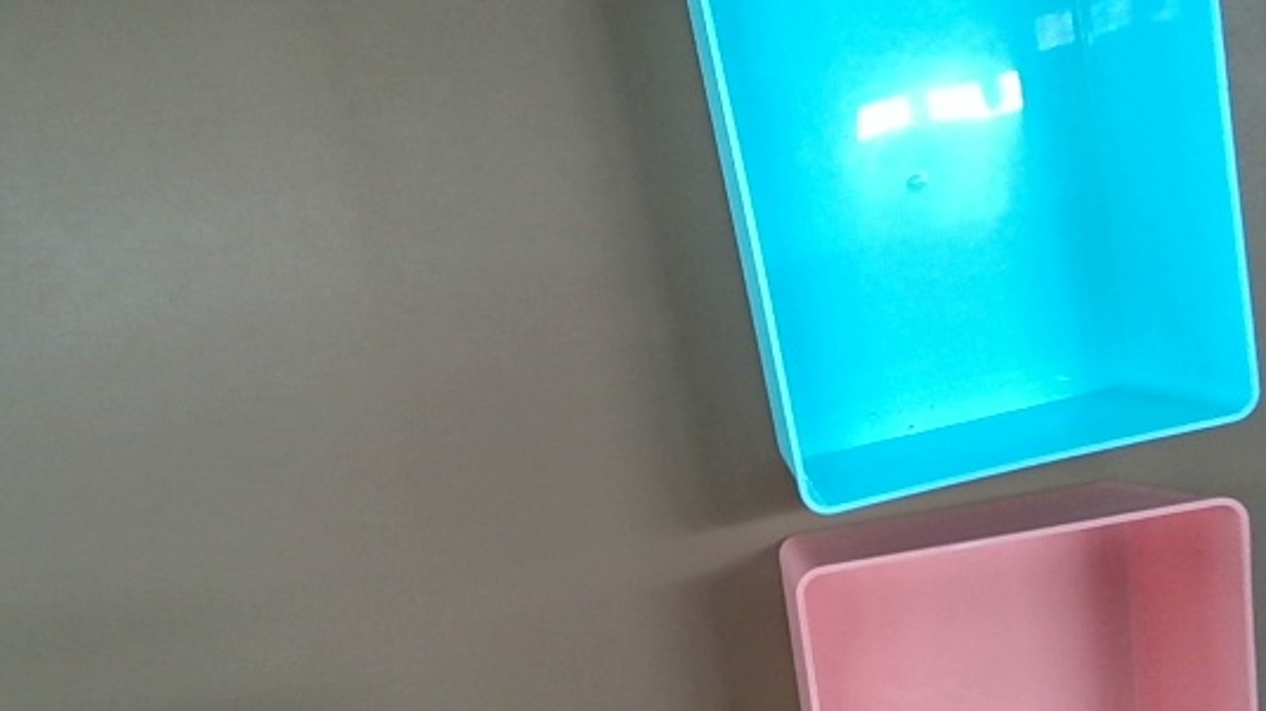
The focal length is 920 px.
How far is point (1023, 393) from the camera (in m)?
0.563
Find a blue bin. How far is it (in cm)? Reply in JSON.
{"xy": [967, 93], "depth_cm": 53.4}
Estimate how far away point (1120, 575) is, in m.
0.583
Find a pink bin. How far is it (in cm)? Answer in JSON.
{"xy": [1026, 667], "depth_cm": 59.4}
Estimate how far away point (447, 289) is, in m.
0.551
